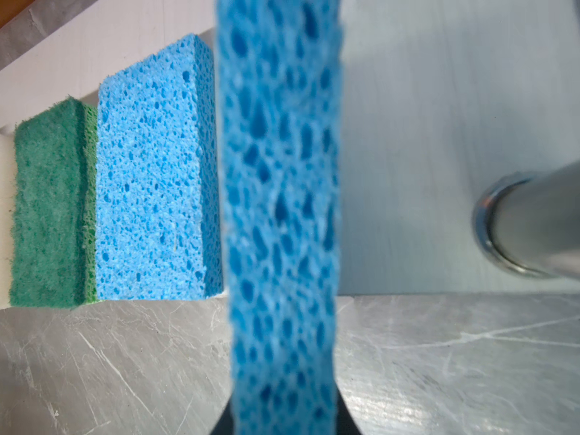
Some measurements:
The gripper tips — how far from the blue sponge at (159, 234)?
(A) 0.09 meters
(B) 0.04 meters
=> (A) 0.09 meters
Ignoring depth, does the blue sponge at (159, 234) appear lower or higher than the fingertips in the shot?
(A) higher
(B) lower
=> (A) higher
